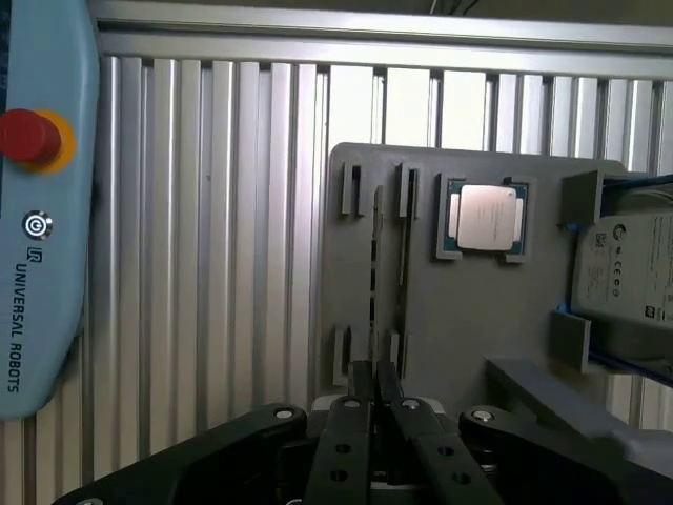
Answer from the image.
[request] I want to know how far the processor at (486, 218) is from the table at (210, 231).
[reply] 187 millimeters
[request] Please report the distance between the lens and the processor at (486, 218).
[reply] 272 millimeters
[request] Pick the farther one: the hard drive at (626, 274) or the fixture plate at (452, 337).
[reply] the fixture plate
[request] Camera-wise, pixel (638, 448) or the table at (210, 231), which is closer?
[reply] pixel (638, 448)
[request] In this image, which is closer: pixel (301, 329) or pixel (623, 326)?
[reply] pixel (623, 326)
[request] What is the direct line distance between the hard drive at (626, 274) and the fixture plate at (452, 337)?
[reply] 111 millimeters
